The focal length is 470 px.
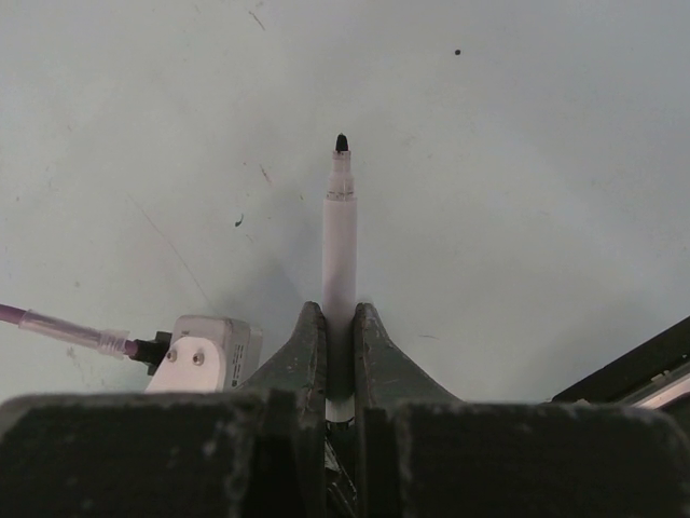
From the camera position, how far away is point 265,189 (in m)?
0.395

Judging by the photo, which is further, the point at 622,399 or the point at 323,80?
the point at 323,80

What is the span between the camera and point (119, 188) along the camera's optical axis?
456 millimetres

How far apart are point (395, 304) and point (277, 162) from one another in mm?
155

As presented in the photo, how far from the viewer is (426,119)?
1.141 ft

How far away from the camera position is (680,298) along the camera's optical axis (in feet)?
0.938

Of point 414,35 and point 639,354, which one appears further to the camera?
point 414,35

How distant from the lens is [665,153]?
292mm

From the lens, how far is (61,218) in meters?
0.483

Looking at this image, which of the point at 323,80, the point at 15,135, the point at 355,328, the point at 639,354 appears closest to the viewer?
the point at 355,328

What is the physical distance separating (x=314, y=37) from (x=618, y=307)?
0.308m

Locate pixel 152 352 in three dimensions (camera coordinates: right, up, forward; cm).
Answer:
(-9.4, -4.5, 22.5)

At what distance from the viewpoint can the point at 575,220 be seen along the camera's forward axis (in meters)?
0.309

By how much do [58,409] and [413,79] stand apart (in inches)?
14.10

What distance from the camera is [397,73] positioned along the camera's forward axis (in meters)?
0.358

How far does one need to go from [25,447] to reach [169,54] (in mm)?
480

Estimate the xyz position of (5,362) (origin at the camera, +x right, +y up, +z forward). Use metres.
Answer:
(-0.374, -0.113, 0.506)

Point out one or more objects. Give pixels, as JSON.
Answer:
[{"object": "white pen", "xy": [339, 239]}]
